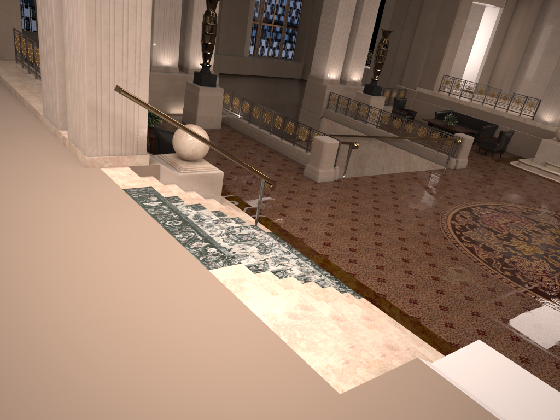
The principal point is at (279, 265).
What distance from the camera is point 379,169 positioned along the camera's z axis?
14.1 metres

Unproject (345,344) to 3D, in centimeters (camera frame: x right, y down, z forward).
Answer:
(49, 59, 358)

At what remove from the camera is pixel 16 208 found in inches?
169

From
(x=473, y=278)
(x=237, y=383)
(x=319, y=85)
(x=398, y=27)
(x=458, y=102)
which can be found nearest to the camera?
(x=237, y=383)

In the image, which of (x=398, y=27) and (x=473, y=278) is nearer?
(x=473, y=278)

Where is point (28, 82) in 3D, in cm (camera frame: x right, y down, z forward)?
(-420, -306, 805)

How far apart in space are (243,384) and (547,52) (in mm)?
22089

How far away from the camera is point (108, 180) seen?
206 inches

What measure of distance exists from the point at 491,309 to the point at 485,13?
18.0 m

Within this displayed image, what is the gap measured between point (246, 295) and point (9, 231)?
202 centimetres

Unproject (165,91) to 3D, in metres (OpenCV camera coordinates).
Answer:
(-2.85, -4.34, 11.99)

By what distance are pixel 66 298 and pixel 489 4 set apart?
20364 mm

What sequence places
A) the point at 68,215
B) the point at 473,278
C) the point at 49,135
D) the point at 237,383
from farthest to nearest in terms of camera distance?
the point at 473,278 > the point at 49,135 > the point at 68,215 > the point at 237,383

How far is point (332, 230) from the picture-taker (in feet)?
24.7

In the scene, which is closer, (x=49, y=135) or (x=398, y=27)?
(x=49, y=135)

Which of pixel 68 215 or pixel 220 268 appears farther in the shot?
pixel 68 215

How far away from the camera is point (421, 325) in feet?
18.2

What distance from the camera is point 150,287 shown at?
355cm

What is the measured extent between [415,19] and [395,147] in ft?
24.2

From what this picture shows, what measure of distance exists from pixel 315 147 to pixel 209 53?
382 cm

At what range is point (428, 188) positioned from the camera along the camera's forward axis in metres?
10.4

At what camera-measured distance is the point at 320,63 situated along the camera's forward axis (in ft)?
50.1

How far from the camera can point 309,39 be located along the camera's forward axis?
72.6 ft
